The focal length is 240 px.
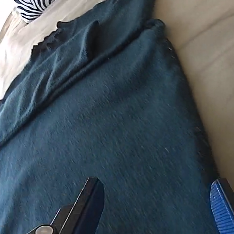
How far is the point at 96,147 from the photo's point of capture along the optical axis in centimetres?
21.7

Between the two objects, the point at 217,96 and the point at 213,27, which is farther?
the point at 213,27

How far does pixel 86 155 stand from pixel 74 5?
0.421 m

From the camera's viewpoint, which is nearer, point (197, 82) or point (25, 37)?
point (197, 82)

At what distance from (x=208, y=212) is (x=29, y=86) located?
1.154 feet

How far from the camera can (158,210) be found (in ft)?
0.485

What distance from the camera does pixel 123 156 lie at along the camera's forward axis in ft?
0.624

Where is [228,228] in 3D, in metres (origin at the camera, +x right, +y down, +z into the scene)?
(0.035, 0.036, 0.067)

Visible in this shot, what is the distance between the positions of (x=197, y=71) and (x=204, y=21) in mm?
58

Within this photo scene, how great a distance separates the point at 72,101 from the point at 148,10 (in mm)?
136

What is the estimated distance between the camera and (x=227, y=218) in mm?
69

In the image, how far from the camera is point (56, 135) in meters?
0.274

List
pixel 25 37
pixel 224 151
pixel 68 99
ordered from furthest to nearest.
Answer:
pixel 25 37, pixel 68 99, pixel 224 151

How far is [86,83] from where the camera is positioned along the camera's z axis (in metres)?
0.280

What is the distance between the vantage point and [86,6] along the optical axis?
441mm

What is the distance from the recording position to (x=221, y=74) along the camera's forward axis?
0.537 ft

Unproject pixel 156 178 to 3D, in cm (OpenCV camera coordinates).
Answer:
(2.6, 4.1, 15.9)
